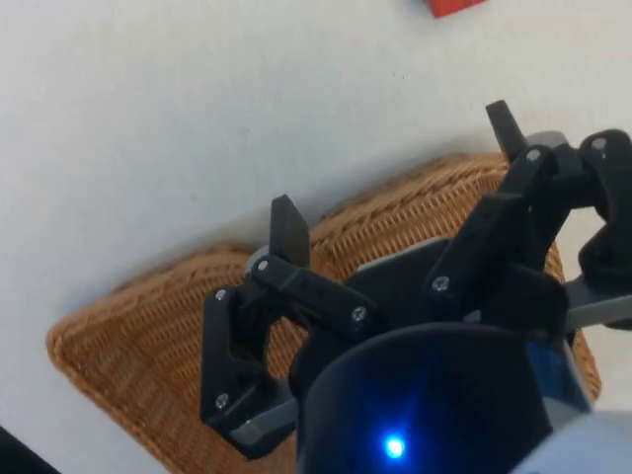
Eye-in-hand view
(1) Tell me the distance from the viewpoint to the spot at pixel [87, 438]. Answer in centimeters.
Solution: The camera is 64.3 centimeters from the spot at pixel [87, 438].
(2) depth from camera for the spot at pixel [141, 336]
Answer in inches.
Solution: Maybe 21.4 inches.
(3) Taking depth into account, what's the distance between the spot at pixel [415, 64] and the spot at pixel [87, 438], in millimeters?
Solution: Around 507 millimeters, point to point.
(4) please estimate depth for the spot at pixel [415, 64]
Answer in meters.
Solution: It's about 0.414 meters away.
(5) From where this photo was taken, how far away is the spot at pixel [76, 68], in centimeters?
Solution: It's about 41.2 centimeters away.
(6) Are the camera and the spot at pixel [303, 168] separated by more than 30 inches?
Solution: no
